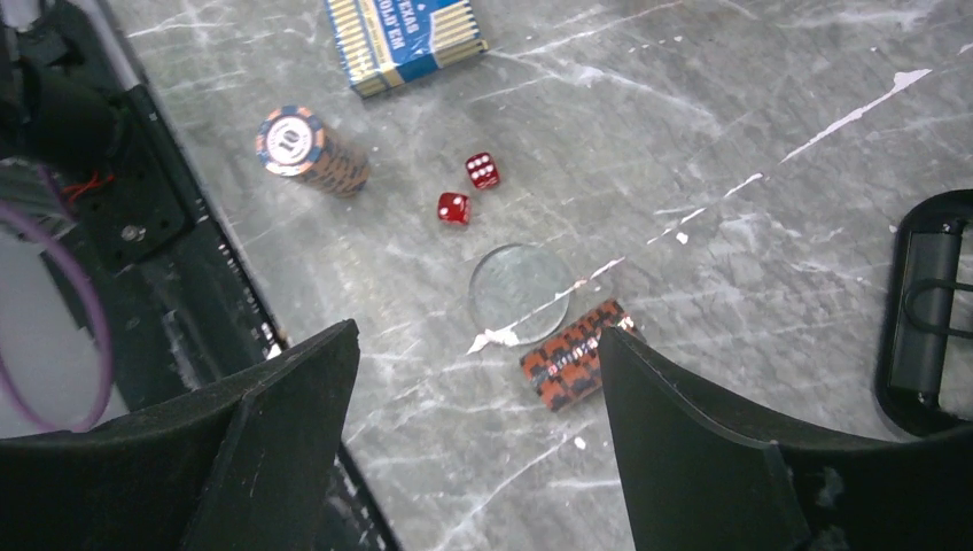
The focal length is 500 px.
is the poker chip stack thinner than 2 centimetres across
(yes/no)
no
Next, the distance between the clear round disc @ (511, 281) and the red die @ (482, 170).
approx. 7.2 centimetres
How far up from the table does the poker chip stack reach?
approx. 6.6 centimetres
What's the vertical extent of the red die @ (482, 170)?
approx. 1.7 centimetres
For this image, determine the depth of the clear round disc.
approx. 31.8 centimetres
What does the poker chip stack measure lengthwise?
approx. 7.0 centimetres
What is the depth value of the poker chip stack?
approx. 27.4 centimetres
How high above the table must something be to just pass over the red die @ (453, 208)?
approx. 1.7 centimetres
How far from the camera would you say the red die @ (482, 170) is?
approx. 31.0 centimetres
